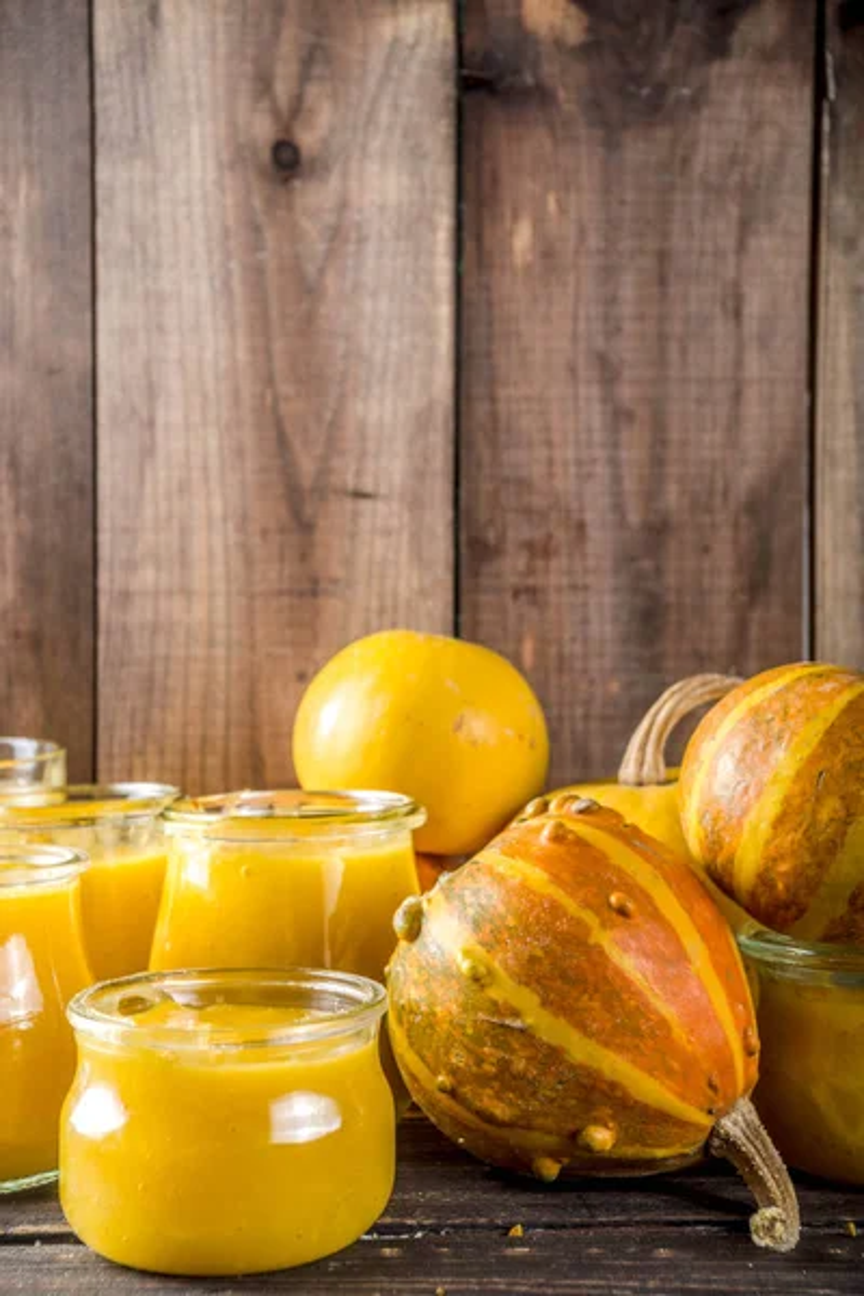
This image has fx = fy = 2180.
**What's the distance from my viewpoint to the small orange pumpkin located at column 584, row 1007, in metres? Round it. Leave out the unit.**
0.55

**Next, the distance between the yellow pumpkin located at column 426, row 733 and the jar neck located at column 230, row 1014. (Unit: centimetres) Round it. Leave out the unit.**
17

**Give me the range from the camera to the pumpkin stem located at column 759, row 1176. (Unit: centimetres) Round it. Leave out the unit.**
55

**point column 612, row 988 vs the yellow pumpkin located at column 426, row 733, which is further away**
yellow pumpkin located at column 426, row 733

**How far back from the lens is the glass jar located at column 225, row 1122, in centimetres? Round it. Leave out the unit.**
51

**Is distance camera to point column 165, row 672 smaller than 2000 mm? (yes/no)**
Yes

